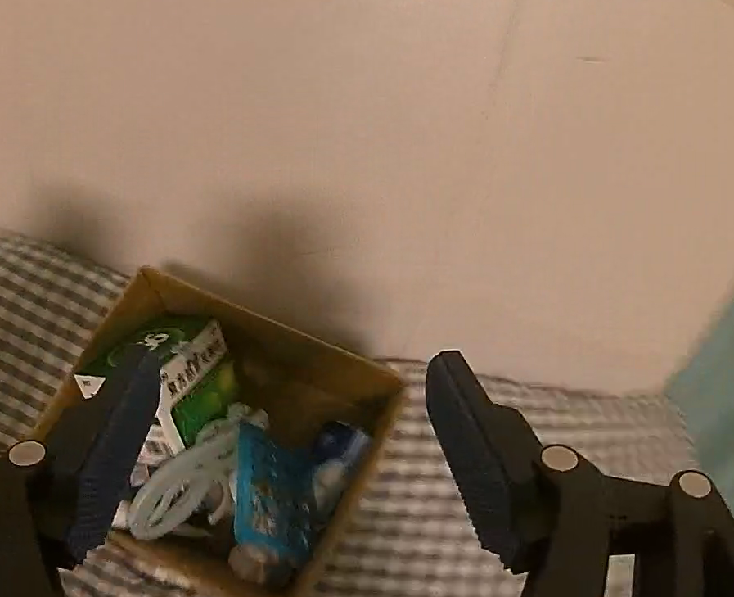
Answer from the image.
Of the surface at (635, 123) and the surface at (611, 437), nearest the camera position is the surface at (635, 123).
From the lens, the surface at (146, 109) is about 350 millimetres away.
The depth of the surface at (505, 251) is 413 millimetres.
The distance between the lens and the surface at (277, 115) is 350 millimetres.
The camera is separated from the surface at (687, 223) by 380 millimetres.
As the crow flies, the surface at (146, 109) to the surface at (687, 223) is 470 millimetres.
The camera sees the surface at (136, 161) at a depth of 383 millimetres.
